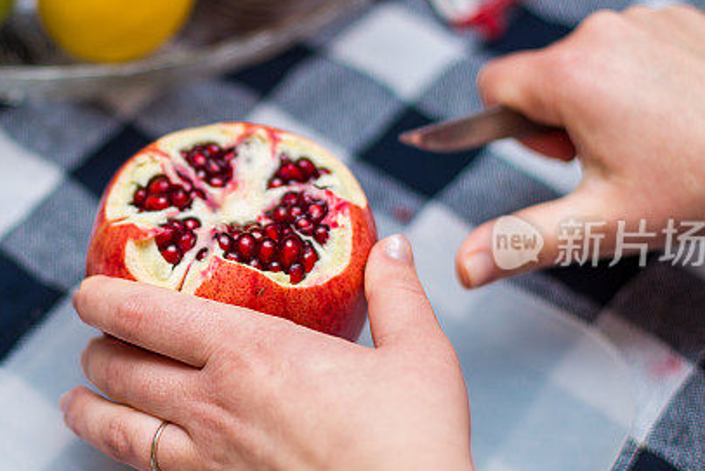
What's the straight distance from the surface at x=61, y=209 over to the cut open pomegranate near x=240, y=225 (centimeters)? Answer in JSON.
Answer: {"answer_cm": 10.1}
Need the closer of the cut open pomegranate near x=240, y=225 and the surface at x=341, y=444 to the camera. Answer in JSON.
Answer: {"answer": "surface at x=341, y=444"}
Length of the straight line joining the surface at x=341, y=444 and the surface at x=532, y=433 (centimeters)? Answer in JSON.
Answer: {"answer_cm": 11.4}
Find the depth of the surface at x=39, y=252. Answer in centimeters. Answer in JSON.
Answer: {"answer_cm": 51.8}
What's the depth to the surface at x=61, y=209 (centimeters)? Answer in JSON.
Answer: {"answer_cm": 53.0}
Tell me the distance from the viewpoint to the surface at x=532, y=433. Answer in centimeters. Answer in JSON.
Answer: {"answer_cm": 47.6}
